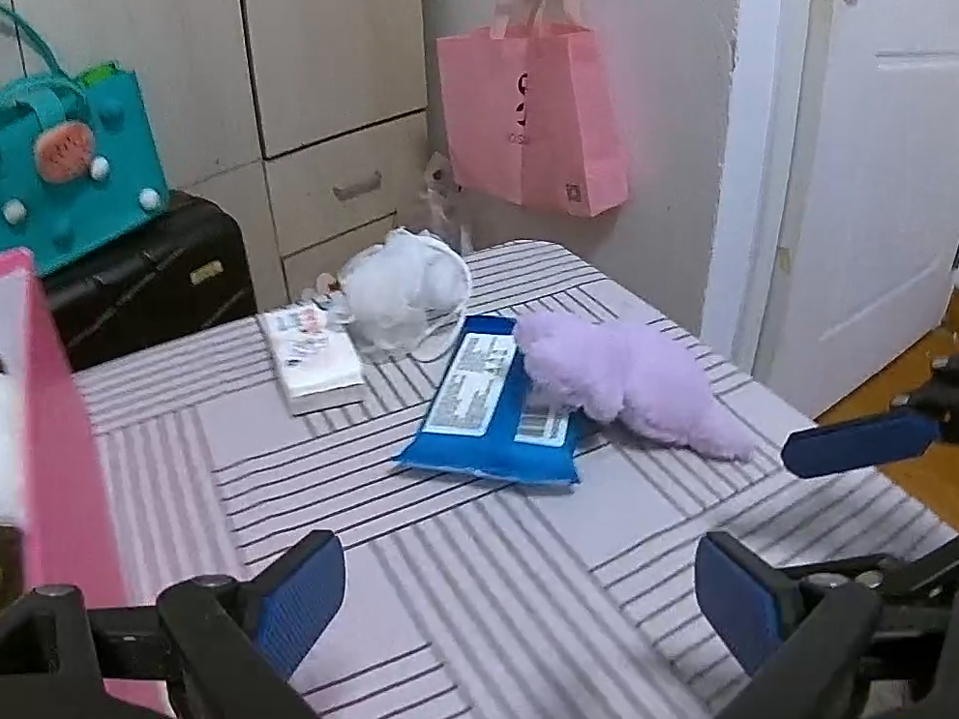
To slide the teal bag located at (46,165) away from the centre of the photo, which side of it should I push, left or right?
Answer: Right.
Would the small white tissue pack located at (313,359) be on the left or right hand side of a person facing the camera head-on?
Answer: Right.
